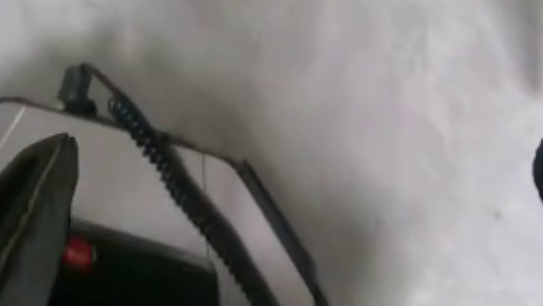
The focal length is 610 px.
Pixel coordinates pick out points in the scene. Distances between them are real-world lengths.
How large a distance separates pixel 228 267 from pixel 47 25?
0.514 m

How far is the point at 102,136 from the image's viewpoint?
568 mm

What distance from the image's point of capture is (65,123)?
0.574 m

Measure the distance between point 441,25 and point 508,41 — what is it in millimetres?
85

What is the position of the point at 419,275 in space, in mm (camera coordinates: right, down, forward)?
(187, 156, 774)

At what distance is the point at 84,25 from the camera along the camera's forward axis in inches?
33.90

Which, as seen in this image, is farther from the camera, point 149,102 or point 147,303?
point 149,102

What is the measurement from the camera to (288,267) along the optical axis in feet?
1.902

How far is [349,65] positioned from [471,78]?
0.155 m

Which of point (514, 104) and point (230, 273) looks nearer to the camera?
point (230, 273)

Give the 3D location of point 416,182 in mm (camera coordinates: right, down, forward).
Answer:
(183, 39, 779)

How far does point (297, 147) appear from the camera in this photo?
2.645 ft

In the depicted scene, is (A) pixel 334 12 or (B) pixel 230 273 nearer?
(B) pixel 230 273

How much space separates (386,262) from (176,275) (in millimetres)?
332

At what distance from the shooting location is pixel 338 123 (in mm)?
800

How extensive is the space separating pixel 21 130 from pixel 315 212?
1.249 ft

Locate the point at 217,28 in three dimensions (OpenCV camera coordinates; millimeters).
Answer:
(-73, -167, 833)

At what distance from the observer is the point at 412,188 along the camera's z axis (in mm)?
780

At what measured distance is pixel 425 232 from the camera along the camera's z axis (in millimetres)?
774

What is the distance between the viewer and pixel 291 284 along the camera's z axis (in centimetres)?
57.3

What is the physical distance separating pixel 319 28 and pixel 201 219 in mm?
369
